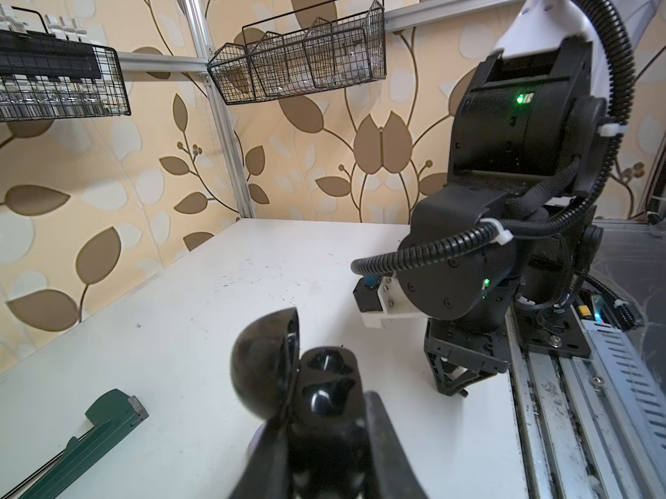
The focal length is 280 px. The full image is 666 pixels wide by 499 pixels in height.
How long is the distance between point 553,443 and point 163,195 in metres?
0.800

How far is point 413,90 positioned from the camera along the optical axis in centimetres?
62.2

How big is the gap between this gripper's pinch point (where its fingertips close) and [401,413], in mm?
241

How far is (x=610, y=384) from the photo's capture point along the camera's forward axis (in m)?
0.292

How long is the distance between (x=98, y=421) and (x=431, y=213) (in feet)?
1.307

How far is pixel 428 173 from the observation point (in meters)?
0.683

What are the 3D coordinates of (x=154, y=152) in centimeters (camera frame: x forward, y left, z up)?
(65.1, 42.2, 21.4)

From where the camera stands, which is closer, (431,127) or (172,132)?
(431,127)

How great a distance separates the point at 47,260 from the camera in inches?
19.15

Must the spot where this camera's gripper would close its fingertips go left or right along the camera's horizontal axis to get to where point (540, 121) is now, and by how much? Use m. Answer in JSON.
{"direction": "right", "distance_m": 0.132}

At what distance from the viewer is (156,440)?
11.87 inches

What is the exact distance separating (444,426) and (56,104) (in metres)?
0.600

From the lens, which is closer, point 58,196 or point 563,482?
point 563,482

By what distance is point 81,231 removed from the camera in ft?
1.739

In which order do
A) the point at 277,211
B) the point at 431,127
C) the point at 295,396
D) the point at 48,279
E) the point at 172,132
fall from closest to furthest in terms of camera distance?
the point at 295,396 → the point at 48,279 → the point at 431,127 → the point at 172,132 → the point at 277,211

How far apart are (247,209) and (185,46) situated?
1.427 ft

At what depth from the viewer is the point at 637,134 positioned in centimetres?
52.0

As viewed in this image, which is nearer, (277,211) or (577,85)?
(577,85)

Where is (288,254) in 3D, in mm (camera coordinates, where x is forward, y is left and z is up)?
(637, 102, -11)

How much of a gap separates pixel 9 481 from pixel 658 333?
2.406ft

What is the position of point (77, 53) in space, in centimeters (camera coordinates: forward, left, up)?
(37.5, 35.0, 25.2)

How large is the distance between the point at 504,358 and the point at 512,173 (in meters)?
0.145

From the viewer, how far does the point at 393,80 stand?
629 mm

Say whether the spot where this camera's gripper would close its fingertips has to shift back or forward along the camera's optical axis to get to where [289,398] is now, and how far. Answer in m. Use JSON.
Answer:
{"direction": "back", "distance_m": 0.017}

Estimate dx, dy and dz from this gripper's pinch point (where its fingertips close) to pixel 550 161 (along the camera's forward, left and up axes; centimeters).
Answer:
(8.5, -14.0, 10.3)

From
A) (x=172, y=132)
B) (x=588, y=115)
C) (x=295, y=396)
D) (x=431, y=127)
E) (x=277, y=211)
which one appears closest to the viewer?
(x=295, y=396)

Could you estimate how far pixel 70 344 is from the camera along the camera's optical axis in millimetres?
460
